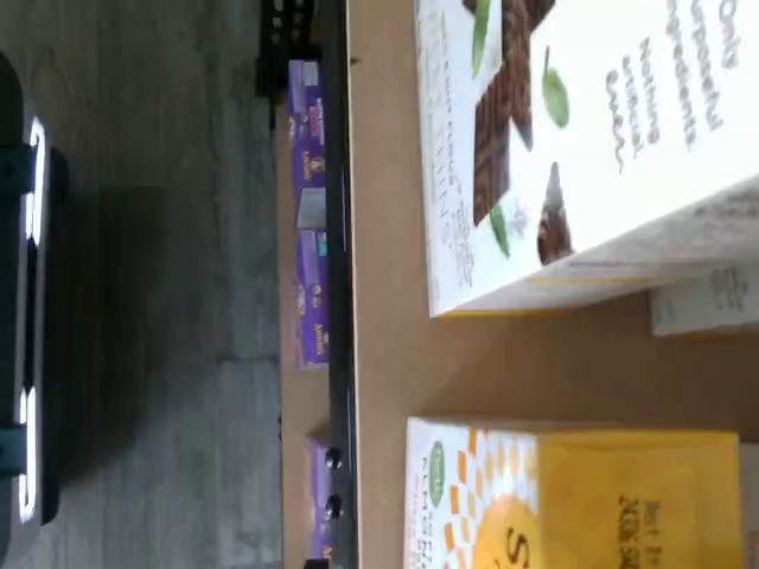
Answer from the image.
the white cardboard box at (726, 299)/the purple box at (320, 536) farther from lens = The purple box
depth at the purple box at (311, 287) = 73 cm
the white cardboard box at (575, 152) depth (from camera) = 15 cm
